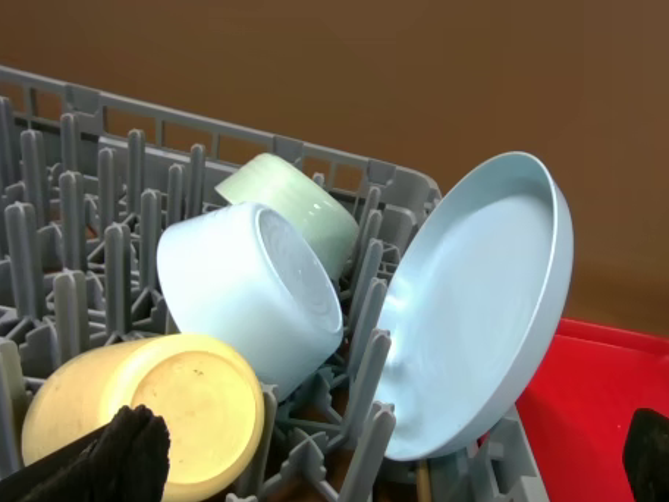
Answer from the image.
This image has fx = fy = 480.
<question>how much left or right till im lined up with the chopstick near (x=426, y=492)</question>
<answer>right 17 mm</answer>
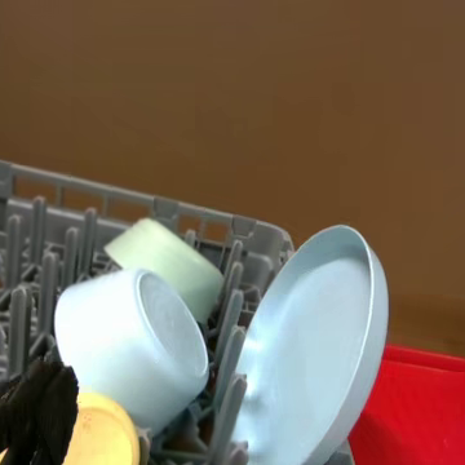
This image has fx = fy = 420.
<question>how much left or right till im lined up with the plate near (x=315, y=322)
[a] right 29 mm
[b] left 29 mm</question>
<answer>a</answer>
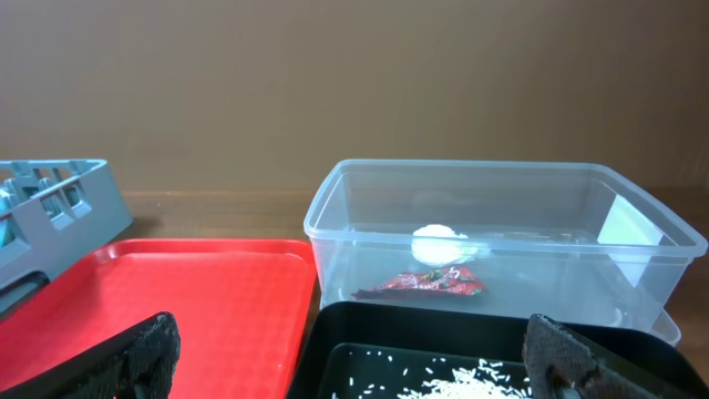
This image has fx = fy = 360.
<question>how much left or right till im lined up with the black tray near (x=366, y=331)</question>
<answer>right 12 mm</answer>
